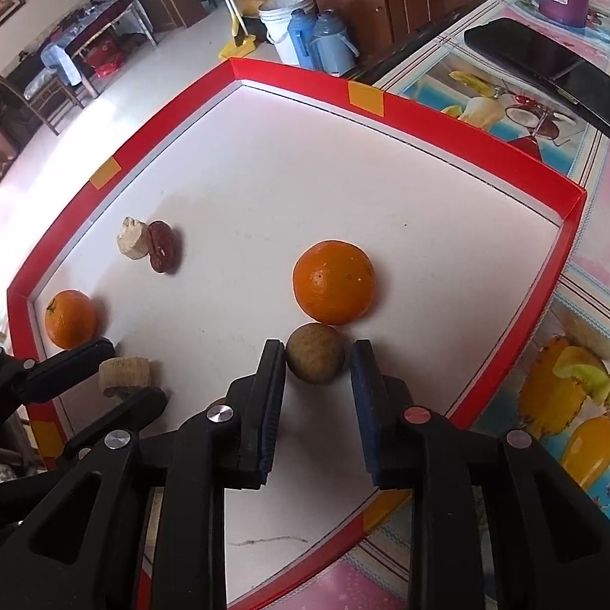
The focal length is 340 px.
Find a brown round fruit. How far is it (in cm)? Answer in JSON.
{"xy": [316, 361], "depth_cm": 11.4}
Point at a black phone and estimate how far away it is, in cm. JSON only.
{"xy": [560, 81], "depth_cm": 17.4}
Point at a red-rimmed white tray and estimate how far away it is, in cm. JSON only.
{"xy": [568, 225], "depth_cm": 11.1}
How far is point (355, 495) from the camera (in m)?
0.104
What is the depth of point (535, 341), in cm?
12.5
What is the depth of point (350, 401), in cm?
12.1
